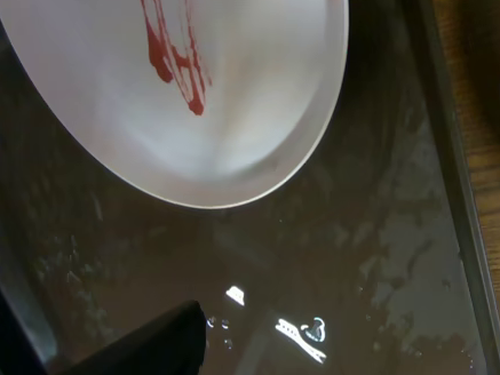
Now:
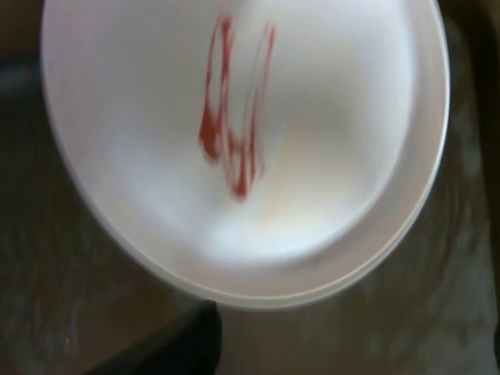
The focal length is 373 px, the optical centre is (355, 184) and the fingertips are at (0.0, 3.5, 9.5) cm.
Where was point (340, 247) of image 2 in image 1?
[290, 147]
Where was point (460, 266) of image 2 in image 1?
[405, 148]
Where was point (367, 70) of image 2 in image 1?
out of view
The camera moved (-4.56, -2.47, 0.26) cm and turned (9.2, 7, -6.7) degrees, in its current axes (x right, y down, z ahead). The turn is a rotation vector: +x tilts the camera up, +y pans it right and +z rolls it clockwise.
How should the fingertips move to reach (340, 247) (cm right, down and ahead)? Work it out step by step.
Match in image 1: (290, 147)
Lens distortion: small
With the camera's turn undone = (290, 147) rotated by (-9.2, -7, 6.7) degrees = (244, 197)
Disparity in x = 244 − 340 = -96 px
Pixels from centre = 244 − 355 = -111 px
Depth = (focal length × move right − pixels from centre × move ahead) ÷ disparity = (373 × (-4.56) − (-111) × 0.26) ÷ (-96) = (-1700.88 − (-28.86)) ÷ (-96) = -1672.02 ÷ (-96) = 17.4 cm
Right of the camera = (x − centre x) × depth ÷ focal length = (340 − 355) × 17.4 ÷ 373 = -0.7 cm
Down from the camera = (y − centre y) × depth ÷ focal length = (247 − 184) × 17.4 ÷ 373 = 2.9 cm
From the fingertips = (right, down, depth) − fingertips = (-0.7, 2.9, 17.4) − (0.0, 3.5, 9.5) = (-0.7, -0.6, 7.9) cm
Between the fingers? no
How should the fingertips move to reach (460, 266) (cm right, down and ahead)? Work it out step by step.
Match in image 1: (405, 148)
Lens distortion: small
With the camera's turn undone = (405, 148) rotated by (-9.2, -7, 6.7) degrees = (359, 211)
Disparity in x = 359 − 460 = -101 px
Pixels from centre = 359 − 355 = 4 px
Depth = (focal length × move right − pixels from centre × move ahead) ÷ disparity = (373 × (-4.56) − 4 × 0.26) ÷ (-101) = (-1700.88 − 1.04) ÷ (-101) = -1701.92 ÷ (-101) = 16.9 cm
Right of the camera = (x − centre x) × depth ÷ focal length = (460 − 355) × 16.9 ÷ 373 = 4.8 cm
Down from the camera = (y − centre y) × depth ÷ focal length = (266 − 184) × 16.9 ÷ 373 = 3.7 cm
From the fingertips = (right, down, depth) − fingertips = (4.8, 3.7, 16.9) − (0.0, 3.5, 9.5) = (4.8, 0.2, 7.4) cm
Between the fingers? no
